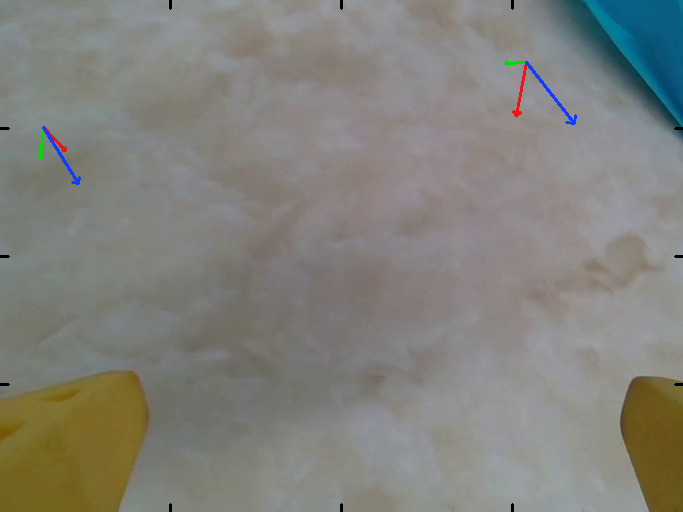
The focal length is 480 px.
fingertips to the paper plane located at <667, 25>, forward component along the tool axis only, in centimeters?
25.0 cm

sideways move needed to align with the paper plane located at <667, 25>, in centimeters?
17.6 cm to the right

